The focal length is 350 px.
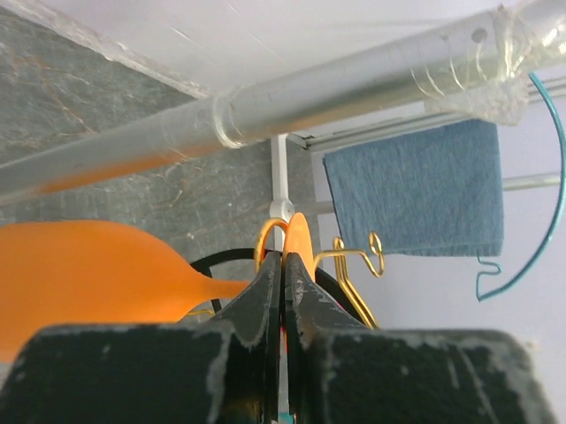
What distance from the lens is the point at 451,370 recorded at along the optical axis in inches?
1.24

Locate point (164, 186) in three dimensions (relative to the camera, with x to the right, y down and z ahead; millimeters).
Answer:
(-161, -32, 448)

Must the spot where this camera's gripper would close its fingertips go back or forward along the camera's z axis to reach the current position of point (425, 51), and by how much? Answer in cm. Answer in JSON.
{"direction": "back", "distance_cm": 4.1}

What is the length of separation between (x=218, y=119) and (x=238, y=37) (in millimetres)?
306

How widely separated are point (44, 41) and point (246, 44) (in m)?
0.206

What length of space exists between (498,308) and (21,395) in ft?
2.892

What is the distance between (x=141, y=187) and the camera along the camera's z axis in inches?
16.27

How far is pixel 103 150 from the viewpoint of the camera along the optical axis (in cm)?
16.4

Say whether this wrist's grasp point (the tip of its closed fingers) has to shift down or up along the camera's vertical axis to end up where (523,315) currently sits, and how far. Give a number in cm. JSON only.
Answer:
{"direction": "down", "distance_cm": 20.2}

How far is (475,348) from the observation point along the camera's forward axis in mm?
33

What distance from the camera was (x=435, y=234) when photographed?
1.700 ft

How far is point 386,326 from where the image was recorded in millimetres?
853

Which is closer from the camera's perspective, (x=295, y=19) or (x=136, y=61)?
(x=295, y=19)

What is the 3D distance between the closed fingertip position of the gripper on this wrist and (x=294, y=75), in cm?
7.3

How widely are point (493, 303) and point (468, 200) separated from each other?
0.392 m

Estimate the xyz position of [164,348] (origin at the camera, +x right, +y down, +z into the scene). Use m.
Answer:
(-0.012, 0.013, 0.033)

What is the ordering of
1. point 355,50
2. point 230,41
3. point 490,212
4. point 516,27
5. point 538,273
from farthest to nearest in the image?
1. point 538,273
2. point 490,212
3. point 355,50
4. point 230,41
5. point 516,27

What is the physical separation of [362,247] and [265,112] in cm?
45.7

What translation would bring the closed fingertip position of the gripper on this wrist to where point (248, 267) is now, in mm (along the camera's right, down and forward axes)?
(-67, 76, 443)

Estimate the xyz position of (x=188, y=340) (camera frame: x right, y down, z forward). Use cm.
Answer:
(-1.0, 1.3, 3.4)

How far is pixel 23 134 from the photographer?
306 millimetres

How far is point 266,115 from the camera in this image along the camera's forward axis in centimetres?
13.2

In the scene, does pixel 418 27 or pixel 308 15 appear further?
pixel 418 27

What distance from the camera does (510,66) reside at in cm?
10.3

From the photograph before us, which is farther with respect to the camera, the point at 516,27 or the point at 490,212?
the point at 490,212

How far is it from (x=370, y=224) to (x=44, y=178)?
0.441m

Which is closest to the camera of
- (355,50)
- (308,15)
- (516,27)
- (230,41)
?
(516,27)
